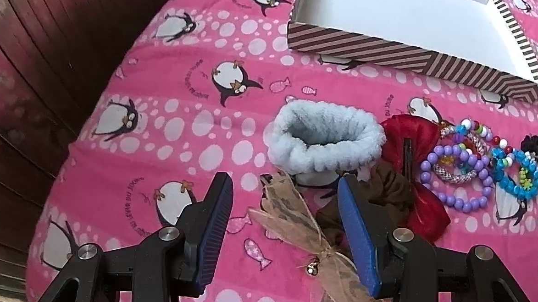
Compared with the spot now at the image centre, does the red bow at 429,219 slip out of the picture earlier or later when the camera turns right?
later
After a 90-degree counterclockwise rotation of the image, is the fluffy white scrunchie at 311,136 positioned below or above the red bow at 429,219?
below
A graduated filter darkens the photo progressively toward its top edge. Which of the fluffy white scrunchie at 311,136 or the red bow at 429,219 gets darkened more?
the fluffy white scrunchie
